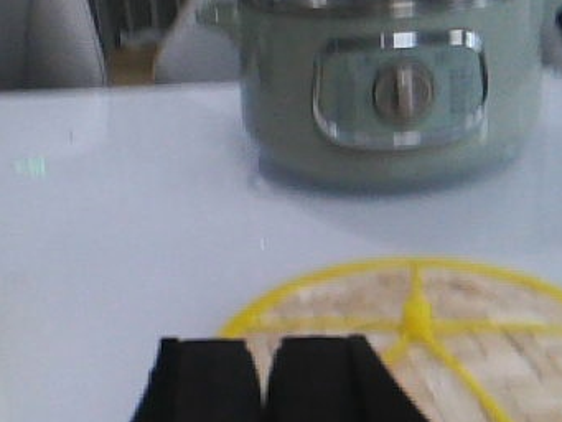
**How far is pixel (429,257) from where the picture was taken, in centimeters?**
Maybe 49.6 cm.

**Could you tell me how far apart pixel (154,152) and pixel (409,282) really are, in centimeters?**
Roughly 35.3 cm.

**Pixel (439,297) closer than pixel (203,353)?**
no

